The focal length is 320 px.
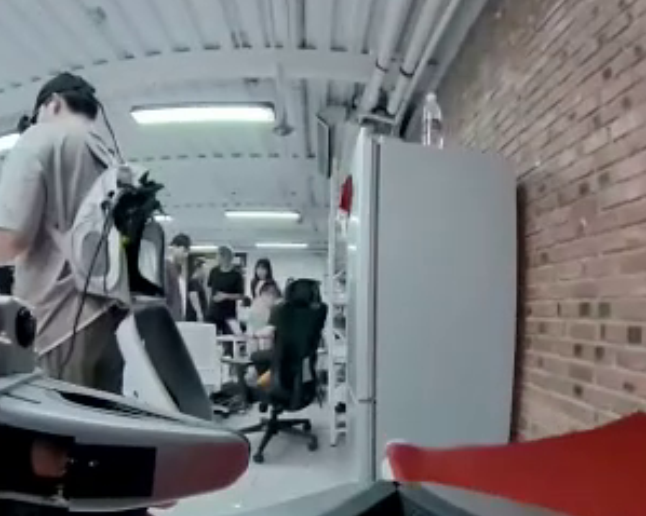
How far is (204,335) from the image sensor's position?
2.441m

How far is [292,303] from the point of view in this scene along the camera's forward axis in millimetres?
2025

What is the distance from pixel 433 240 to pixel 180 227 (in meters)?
4.260

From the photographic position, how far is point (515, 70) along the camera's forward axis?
1125mm

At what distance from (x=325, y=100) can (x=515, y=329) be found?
2734 millimetres

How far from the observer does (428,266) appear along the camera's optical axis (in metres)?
0.967

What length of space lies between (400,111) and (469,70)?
87.8 cm

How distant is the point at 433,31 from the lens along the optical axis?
5.286 ft

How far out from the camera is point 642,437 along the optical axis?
1.098 ft

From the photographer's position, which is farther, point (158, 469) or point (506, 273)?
point (506, 273)

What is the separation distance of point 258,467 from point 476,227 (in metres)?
1.788

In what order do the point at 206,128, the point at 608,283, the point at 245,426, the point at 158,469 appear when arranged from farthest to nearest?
the point at 206,128 > the point at 245,426 > the point at 608,283 > the point at 158,469

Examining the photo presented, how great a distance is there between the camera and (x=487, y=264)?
3.178ft

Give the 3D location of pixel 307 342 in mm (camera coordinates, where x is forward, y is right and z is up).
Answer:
(2048, -105, -528)

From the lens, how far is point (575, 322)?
2.387 ft

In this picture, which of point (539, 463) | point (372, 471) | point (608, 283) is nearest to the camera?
point (539, 463)

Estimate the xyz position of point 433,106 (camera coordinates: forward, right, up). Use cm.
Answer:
(108.1, 36.0, 53.8)

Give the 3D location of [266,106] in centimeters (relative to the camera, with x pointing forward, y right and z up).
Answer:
(257.2, -45.5, 117.7)

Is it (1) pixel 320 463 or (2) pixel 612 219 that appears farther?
(1) pixel 320 463

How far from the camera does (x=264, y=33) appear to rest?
2.258 m

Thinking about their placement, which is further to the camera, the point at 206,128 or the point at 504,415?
the point at 206,128

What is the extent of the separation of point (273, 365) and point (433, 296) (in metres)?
1.325

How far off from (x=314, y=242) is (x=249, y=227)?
0.889 metres
